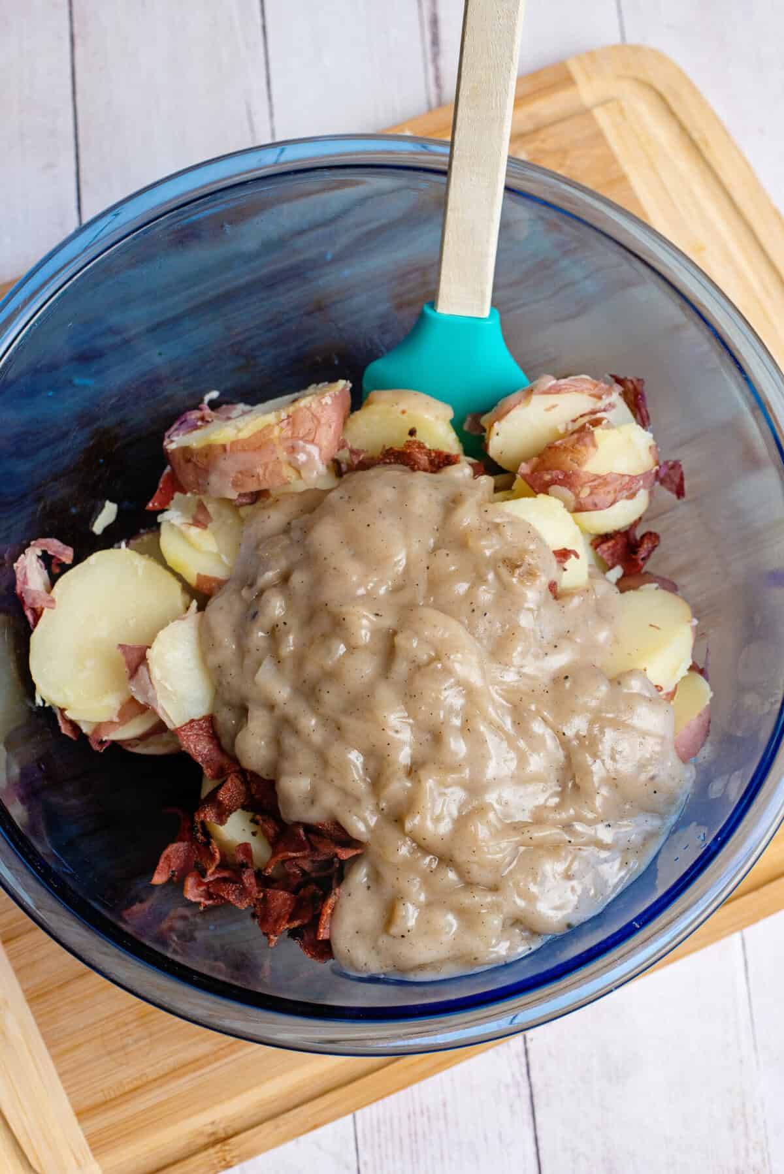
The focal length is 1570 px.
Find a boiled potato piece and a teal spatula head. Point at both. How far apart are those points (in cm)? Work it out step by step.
Boiled potato piece: at (257, 443), depth ≈ 44.8 cm
Teal spatula head: at (451, 365), depth ≈ 48.0 cm
Difference in the image plane ≈ 6.3 cm
Depth difference = 48.0 - 44.8 = 3.2 cm
Straight-line distance = sqrt(difference in the image plane^2 + depth difference^2) = sqrt(6.3^2 + 3.2^2) = 7.1 cm
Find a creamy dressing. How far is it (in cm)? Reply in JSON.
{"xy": [438, 715], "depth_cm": 41.0}
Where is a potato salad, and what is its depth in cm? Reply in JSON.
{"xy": [391, 666], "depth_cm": 41.1}
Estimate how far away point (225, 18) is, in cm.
57.2
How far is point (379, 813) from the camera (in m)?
0.416
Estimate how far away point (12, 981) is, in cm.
48.9
